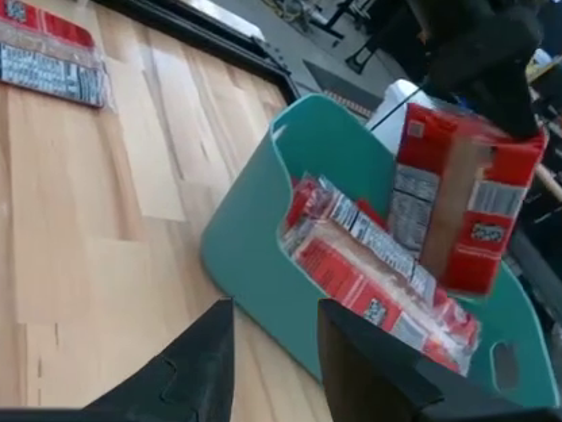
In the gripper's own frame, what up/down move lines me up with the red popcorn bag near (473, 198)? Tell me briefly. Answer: It's 2.9 cm down in the gripper's frame.
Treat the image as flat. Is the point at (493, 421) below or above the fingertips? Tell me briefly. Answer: The point at (493, 421) appears below the fingertips in the image.
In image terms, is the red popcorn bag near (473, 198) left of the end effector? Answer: no
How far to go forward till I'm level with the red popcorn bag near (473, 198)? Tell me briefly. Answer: Still 21.9 cm.
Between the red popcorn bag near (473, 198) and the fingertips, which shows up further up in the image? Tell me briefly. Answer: In the image, the red popcorn bag near (473, 198) appears further up.
